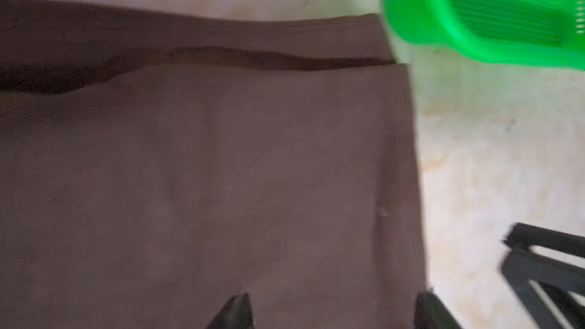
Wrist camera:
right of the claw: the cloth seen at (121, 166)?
No

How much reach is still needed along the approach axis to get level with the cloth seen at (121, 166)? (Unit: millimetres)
96 mm

